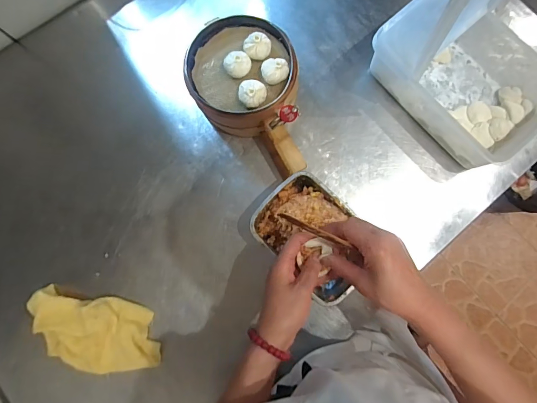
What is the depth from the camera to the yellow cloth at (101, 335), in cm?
54.8
